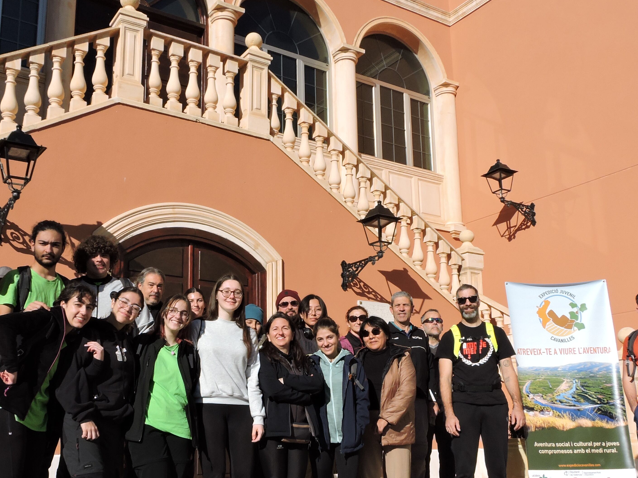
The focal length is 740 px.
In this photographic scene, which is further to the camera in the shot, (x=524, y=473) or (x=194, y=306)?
(x=524, y=473)

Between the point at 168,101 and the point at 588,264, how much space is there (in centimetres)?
676

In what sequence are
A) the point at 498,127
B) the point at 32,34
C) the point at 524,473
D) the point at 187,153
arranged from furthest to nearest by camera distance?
the point at 498,127 → the point at 32,34 → the point at 187,153 → the point at 524,473

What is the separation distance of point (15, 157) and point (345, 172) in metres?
4.00

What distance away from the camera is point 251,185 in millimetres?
8430

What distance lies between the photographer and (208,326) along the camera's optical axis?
4592mm

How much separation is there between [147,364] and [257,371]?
73 centimetres

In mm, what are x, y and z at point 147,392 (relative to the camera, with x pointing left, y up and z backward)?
(970, -866, -4080)

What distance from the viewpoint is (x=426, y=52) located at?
14.2 metres

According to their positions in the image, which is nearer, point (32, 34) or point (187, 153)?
point (187, 153)

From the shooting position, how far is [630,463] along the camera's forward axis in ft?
18.5

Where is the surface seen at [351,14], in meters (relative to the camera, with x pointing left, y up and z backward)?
(-0.55, 3.90, -13.36)

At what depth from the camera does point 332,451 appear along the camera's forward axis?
4.78 m

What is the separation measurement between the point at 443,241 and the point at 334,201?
68.2 inches

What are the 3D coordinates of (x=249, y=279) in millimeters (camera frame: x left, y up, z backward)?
(786, -456, -8257)

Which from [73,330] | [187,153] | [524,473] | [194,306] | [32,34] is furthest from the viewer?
[32,34]

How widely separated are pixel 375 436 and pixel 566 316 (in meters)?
1.96

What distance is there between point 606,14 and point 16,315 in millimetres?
10842

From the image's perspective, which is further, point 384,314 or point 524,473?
point 384,314

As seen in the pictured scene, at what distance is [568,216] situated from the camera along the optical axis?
463 inches

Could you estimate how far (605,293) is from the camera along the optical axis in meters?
5.94

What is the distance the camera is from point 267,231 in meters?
8.38

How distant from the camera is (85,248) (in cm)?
510
